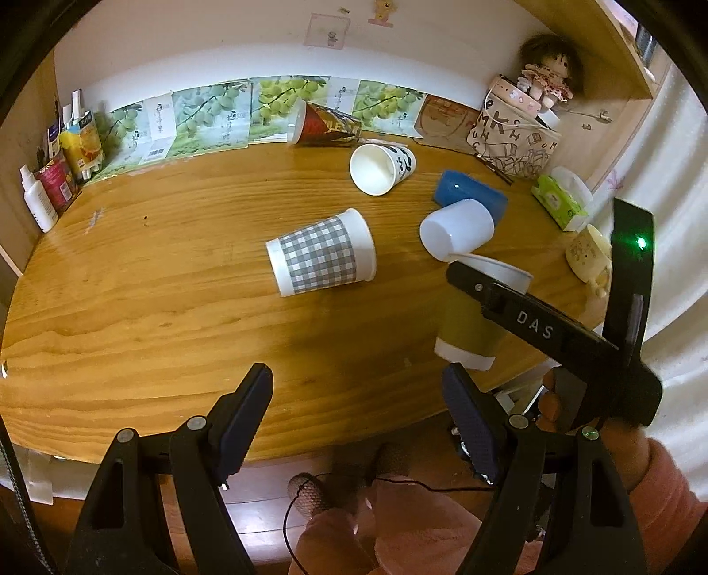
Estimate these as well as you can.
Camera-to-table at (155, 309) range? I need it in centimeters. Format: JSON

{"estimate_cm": 21.0}

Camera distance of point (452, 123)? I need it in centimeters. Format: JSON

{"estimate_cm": 53.1}

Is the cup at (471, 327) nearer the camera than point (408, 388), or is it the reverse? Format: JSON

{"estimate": "cup at (471, 327)"}

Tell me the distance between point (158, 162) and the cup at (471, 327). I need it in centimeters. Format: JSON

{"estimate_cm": 50.3}

